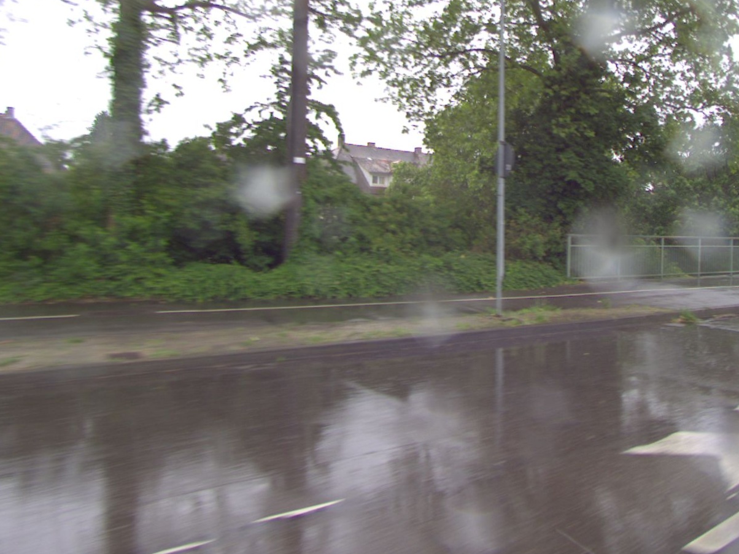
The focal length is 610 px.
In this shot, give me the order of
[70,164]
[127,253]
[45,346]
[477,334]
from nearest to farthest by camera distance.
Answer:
[45,346], [477,334], [127,253], [70,164]

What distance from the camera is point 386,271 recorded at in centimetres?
1364

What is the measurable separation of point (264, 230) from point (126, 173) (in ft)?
11.3

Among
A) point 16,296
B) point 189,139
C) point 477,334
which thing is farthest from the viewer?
point 189,139

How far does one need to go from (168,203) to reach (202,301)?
1934 millimetres

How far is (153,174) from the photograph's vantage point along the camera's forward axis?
12438 mm

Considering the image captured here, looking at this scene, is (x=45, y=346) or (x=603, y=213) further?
(x=603, y=213)

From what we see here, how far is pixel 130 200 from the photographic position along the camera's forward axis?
1247 cm

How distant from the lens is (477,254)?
15808mm

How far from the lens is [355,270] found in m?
13.4

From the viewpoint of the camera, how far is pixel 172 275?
1205 cm

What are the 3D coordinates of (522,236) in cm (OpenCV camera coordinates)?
(424, -107, 1654)

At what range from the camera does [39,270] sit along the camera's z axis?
11737 mm

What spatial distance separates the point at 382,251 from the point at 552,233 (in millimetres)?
5416

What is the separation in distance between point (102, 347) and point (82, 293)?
14.3ft

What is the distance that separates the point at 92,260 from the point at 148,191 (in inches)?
70.1

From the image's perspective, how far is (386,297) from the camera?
13.5 metres

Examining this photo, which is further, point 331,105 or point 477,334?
point 331,105

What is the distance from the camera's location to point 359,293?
13.1 metres

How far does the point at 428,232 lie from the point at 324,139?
209 inches

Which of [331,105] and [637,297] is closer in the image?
[637,297]

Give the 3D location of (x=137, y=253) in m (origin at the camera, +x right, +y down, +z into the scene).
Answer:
(-4.33, -0.45, 11.89)

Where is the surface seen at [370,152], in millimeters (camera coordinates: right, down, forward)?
(201, -13835, 69562)
